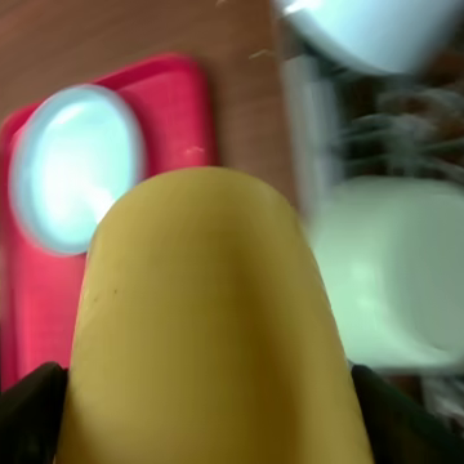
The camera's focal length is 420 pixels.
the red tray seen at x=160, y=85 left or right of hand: Left
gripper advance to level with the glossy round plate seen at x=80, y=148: 16 inches
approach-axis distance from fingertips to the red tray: 15 inches
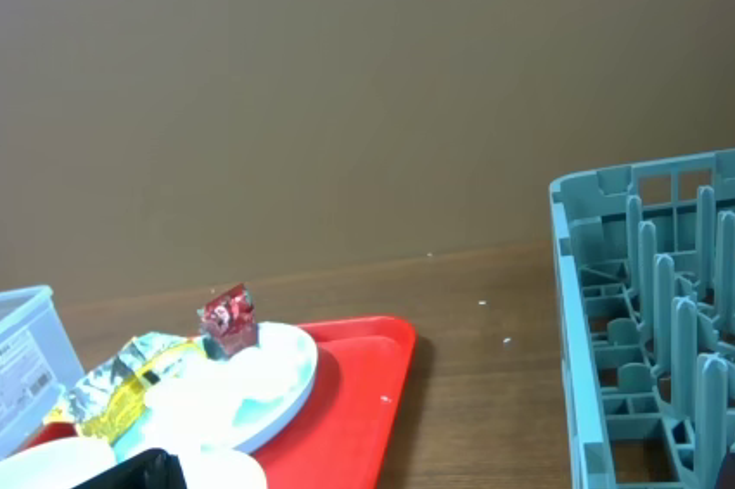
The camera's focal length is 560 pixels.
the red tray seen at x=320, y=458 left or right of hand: Left
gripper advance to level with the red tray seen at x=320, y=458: 9 inches
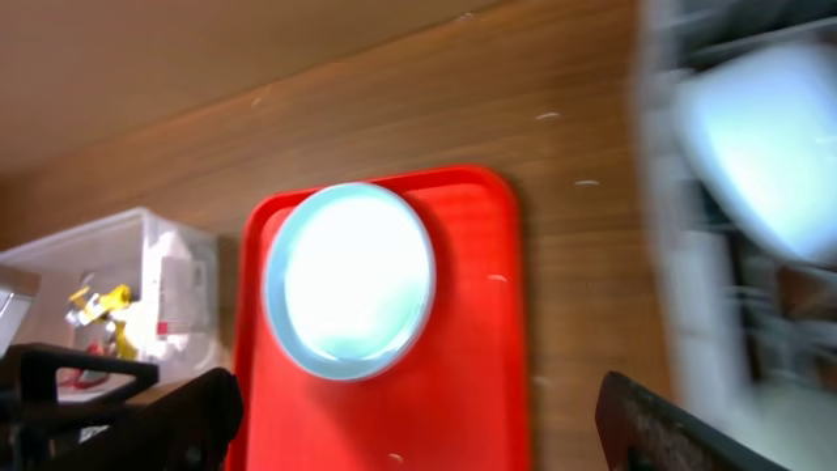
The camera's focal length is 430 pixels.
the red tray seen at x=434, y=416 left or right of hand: Right
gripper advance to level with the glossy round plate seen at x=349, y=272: 11 inches
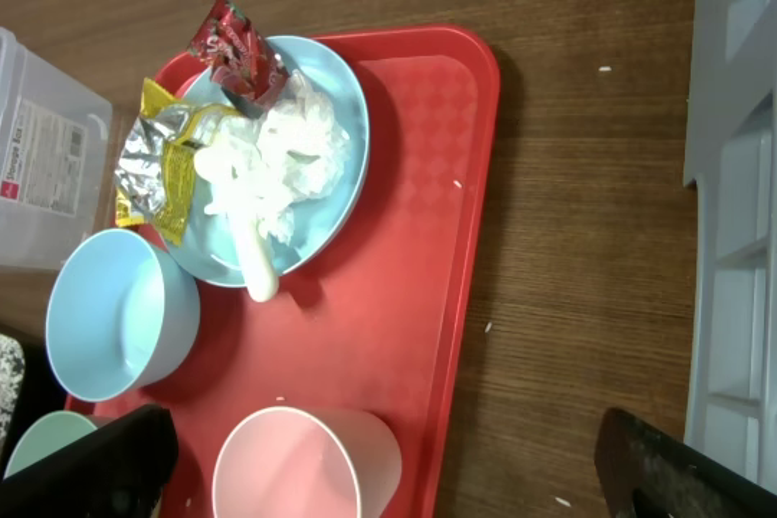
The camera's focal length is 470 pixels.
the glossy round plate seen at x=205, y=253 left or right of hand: Left
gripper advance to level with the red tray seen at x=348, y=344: 7 inches
